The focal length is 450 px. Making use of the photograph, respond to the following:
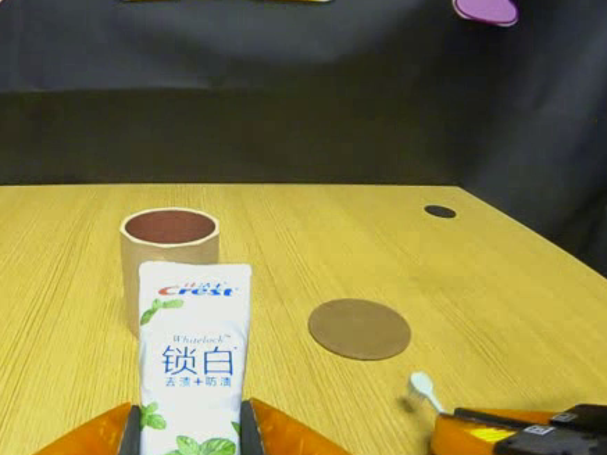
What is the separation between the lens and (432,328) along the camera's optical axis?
375mm

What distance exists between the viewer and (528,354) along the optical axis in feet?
1.143

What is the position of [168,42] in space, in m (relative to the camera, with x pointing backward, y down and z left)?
(-0.584, -0.315, 0.185)

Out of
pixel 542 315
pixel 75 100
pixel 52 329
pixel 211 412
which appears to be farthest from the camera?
pixel 75 100

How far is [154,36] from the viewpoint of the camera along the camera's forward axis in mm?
576

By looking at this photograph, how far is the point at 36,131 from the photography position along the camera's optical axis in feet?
1.895

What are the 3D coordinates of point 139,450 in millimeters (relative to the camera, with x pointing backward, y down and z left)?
(-111, 77, 45)

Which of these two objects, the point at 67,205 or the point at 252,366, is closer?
the point at 252,366

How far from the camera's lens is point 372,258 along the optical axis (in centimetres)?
49.1

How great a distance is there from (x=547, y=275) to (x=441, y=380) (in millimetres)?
287

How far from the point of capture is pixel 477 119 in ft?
2.422

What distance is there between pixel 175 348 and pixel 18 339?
0.239 metres

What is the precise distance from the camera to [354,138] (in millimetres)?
714

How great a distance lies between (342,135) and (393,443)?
560 millimetres

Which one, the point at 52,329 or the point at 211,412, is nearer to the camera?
the point at 211,412

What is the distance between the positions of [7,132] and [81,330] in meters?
0.467

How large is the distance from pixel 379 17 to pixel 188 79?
12.96 inches

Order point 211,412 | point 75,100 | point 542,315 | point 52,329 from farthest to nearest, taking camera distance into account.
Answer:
point 75,100 > point 542,315 > point 52,329 > point 211,412

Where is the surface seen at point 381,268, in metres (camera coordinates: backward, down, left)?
(-0.469, 0.049, -0.085)

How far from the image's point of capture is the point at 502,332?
37.7cm

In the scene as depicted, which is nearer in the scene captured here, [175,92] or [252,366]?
[252,366]

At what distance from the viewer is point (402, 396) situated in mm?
291

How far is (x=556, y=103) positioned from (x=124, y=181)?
2.620 feet
